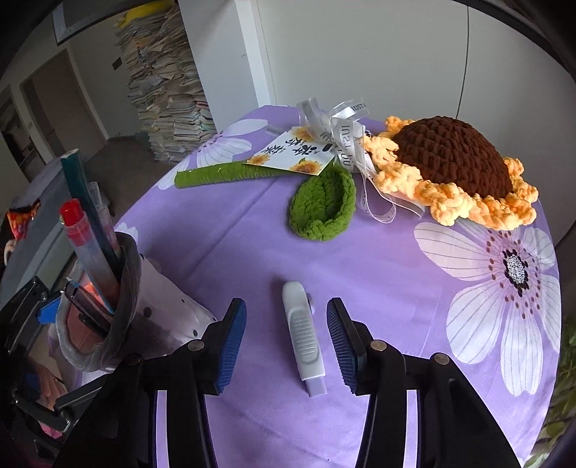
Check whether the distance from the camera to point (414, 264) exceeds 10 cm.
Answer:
Yes
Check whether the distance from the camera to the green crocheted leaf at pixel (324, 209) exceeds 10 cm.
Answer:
Yes
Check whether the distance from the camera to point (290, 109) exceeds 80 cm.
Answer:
No
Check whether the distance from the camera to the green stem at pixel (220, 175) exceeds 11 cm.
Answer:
Yes
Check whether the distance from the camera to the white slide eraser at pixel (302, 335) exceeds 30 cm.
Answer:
No
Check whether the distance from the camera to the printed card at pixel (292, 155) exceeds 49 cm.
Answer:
No
